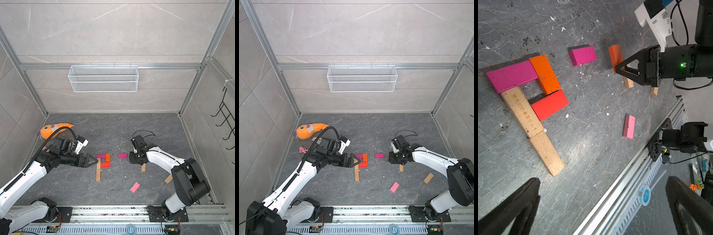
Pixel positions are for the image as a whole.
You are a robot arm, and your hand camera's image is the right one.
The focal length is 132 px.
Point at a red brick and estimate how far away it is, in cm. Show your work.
Position in the image: (549, 105)
Edge pixels: (535, 113), (565, 96)
Apparent span = sqrt((565 - 535)^2 + (113 - 96)^2) = 34 px
Actual span: about 5.7 cm
Distance = focal length * actual span / apparent span = 132 * 5.7 / 34 = 22.1 cm
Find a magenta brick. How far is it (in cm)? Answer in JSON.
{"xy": [511, 76], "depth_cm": 19.1}
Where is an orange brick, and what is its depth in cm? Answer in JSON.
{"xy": [545, 74], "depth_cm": 22.3}
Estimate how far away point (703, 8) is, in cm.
17.7
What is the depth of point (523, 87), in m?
0.212
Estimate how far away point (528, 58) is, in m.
0.219
